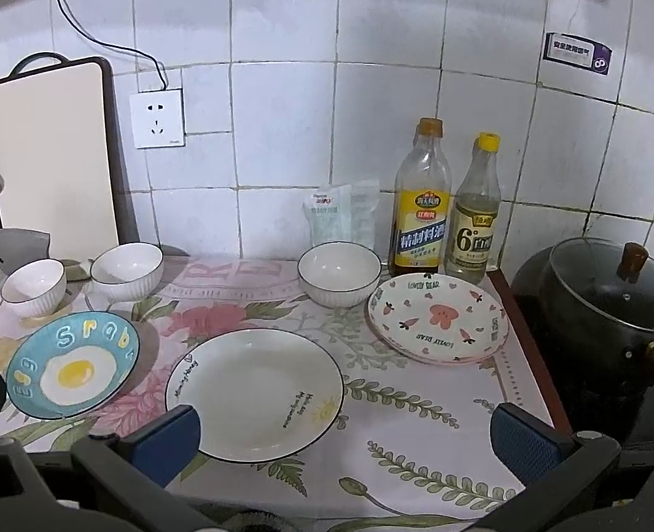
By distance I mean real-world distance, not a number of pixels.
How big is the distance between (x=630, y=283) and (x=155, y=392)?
0.691 metres

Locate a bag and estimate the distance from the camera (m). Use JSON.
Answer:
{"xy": [341, 218], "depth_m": 0.710}

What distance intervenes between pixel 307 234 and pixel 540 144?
1.369 feet

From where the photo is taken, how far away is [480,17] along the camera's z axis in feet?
1.855

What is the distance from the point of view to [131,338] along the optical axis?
568 millimetres

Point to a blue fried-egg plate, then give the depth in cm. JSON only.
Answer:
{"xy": [72, 365], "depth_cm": 54.3}

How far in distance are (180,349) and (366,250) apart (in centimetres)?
30.9

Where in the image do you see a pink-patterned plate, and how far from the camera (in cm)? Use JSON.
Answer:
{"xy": [438, 317], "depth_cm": 65.6}

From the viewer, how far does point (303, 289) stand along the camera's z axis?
2.331 ft

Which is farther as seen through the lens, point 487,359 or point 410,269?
point 410,269

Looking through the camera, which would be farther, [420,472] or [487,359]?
[487,359]

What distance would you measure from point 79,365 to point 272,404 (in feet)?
0.912

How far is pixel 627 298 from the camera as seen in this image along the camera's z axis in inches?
23.08

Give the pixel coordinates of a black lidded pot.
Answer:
[616, 305]

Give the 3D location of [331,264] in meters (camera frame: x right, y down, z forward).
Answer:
(0.007, -0.002, 0.697)

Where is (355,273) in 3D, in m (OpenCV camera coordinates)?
(0.043, 0.012, 0.689)

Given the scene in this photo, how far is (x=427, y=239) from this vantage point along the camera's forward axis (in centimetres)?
69.3

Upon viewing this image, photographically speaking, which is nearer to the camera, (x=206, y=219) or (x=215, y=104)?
(x=215, y=104)

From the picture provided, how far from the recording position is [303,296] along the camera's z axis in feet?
2.290

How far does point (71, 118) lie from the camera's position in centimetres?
62.2

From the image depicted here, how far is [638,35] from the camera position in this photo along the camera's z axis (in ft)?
1.783
